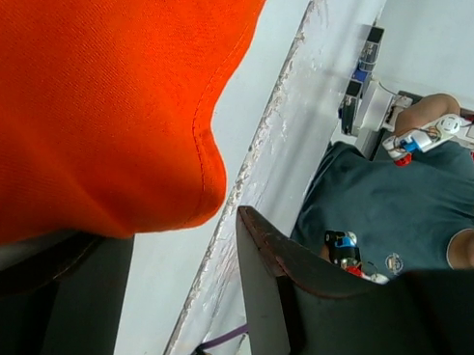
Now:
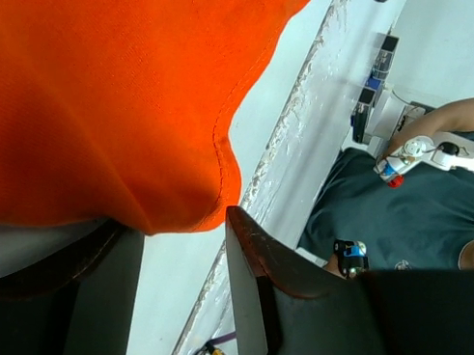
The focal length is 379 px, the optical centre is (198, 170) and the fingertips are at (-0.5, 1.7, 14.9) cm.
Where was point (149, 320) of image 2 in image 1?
[131, 335]
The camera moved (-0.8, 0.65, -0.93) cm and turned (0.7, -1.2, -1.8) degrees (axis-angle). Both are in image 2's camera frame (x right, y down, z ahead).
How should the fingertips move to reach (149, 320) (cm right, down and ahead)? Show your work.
Same point in image 1: (131, 335)
Lens distortion: small
Corrected for the turn = (131, 335) rotated by (-0.7, 1.2, 1.8) degrees = (134, 338)
Shift in y = 338 − 320 = 18 px
Pixels from centre = 338 − 170 = 168 px
Depth = (focal length × move down − pixels from centre × move ahead) / shift = (379 × 0.65 − 168 × (-0.93)) / 18 = (246.35 − (-156.24)) / 18 = 402.59 / 18 = 22.4 cm
Right of the camera = (x − centre x) × depth / focal length = (149 − 198) × 22.4 / 379 = -2.9 cm
Down from the camera = (y − centre y) × depth / focal length = (320 − 170) × 22.4 / 379 = 8.9 cm
Offset = (right, down, depth) − fingertips = (-2.9, 8.9, 22.4) − (-0.5, 1.7, 14.9) = (-2.4, 7.2, 7.5) cm
Would the fingertips close on that exact spot? no
